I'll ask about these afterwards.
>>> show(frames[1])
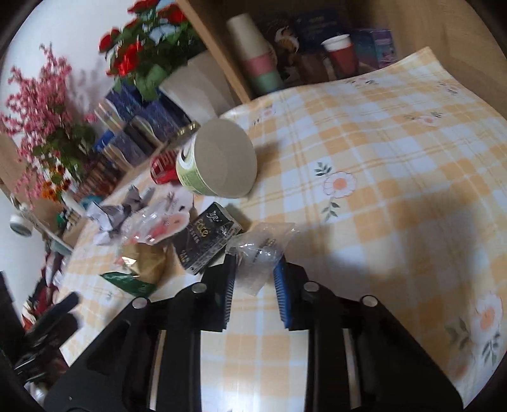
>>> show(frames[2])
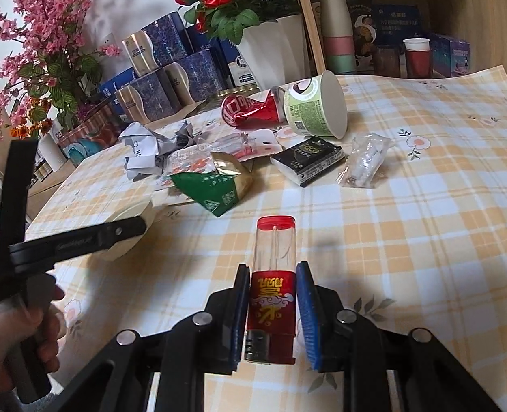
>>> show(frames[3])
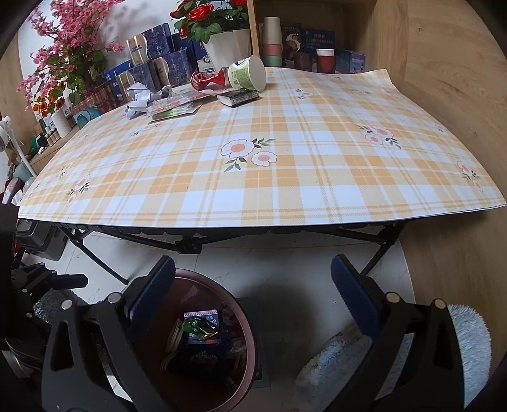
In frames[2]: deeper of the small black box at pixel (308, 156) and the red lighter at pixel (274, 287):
small black box
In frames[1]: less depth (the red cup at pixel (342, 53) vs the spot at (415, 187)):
spot at (415, 187)
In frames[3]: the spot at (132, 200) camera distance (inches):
7
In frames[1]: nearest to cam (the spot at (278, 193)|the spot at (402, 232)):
spot at (402, 232)
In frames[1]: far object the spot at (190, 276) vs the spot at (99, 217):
spot at (99, 217)
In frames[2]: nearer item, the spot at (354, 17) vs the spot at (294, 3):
spot at (294, 3)
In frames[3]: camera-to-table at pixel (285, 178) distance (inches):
7
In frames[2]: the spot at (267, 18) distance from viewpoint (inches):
15
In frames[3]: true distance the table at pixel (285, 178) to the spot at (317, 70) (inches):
24
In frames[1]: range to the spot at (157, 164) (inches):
11
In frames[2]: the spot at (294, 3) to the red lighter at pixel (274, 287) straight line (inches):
21
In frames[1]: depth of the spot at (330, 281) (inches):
5
